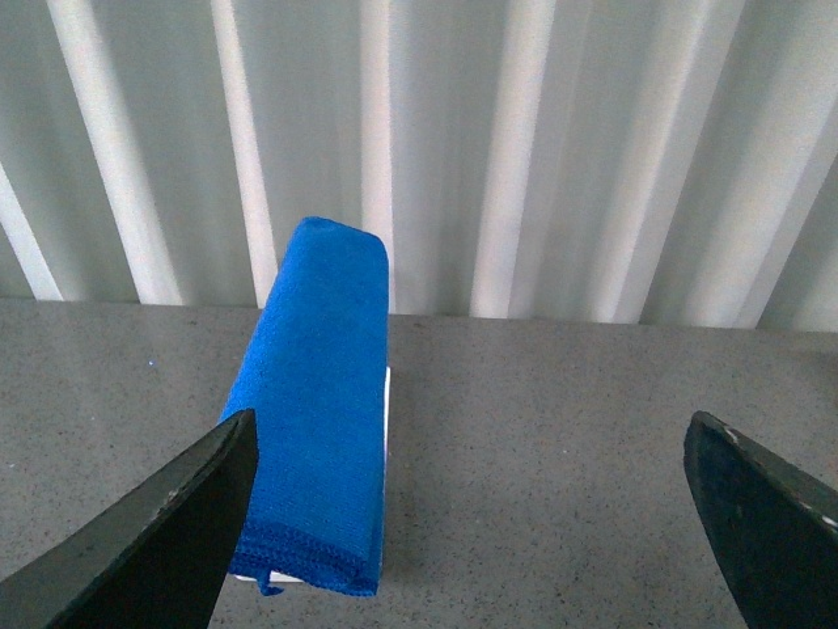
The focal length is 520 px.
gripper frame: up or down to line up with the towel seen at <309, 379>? Down.
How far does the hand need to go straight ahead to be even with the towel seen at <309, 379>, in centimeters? 16.0 cm.
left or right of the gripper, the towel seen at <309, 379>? Left.
